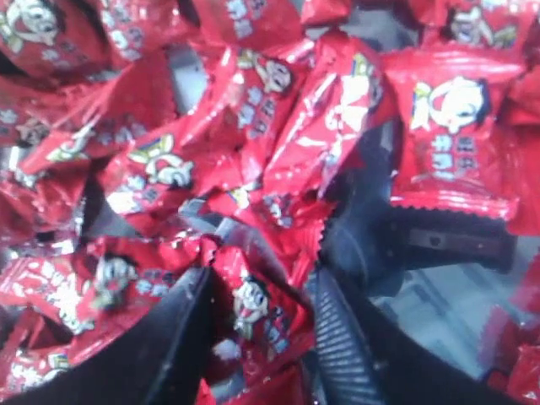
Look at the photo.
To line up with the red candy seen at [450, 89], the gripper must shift right.
